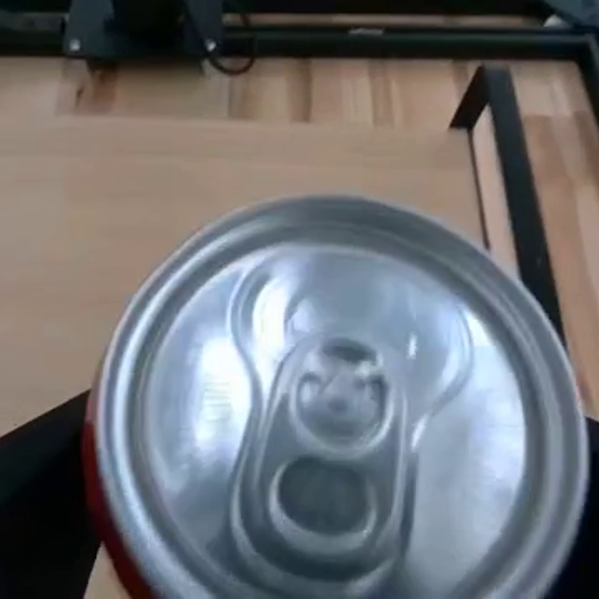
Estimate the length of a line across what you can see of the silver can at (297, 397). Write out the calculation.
Real span ≈ 6.1 cm
Edges: (97, 397), (576, 397)
Span in the image = 576 - 97 = 479 px
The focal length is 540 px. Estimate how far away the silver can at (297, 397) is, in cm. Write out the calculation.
Depth = focal length * real span / span in the image = 540 * 6.1 / 479 = 6.9 cm
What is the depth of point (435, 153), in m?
0.24
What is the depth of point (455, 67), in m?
0.45
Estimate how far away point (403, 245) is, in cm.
7.7
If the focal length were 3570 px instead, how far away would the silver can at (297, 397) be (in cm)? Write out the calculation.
Depth = focal length * real span / span in the image = 3570 * 6.1 / 479 = 45.5 cm
